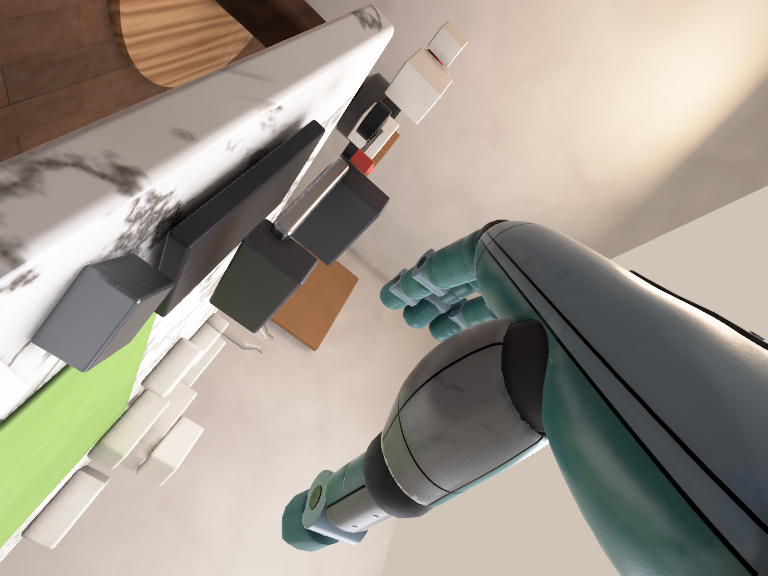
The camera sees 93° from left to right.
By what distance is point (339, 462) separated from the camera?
221.2cm

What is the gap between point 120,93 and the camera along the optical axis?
4.275 ft

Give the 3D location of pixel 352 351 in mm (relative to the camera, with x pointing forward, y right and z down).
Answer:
(2599, -224, 451)

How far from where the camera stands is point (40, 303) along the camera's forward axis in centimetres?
19.5

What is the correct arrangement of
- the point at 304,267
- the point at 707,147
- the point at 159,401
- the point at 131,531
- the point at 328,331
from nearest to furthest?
the point at 304,267
the point at 159,401
the point at 131,531
the point at 707,147
the point at 328,331

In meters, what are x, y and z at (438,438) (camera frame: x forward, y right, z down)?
(0.091, 0.014, 0.037)

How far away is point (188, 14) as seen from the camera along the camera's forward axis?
4.067ft

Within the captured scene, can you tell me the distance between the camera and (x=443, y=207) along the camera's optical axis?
7.923ft

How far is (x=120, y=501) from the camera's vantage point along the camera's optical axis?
5.227 feet

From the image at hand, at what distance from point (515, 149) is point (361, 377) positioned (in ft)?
5.668

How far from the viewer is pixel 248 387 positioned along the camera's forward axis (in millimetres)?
2095

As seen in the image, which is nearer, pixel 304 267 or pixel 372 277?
pixel 304 267

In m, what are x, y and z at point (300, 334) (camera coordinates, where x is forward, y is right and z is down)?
(2.317, -0.529, 0.295)

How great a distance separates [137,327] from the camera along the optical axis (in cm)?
25.2

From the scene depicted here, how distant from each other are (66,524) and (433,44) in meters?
1.759

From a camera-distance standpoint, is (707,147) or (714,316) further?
(707,147)

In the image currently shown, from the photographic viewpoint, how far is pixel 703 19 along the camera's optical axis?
1.437m

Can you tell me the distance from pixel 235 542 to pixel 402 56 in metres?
2.558

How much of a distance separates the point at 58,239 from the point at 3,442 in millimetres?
220

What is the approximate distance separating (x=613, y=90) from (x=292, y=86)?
192.1 cm

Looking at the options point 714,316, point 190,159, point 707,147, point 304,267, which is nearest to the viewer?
point 714,316

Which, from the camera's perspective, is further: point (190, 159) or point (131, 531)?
point (131, 531)

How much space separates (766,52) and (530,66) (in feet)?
2.856
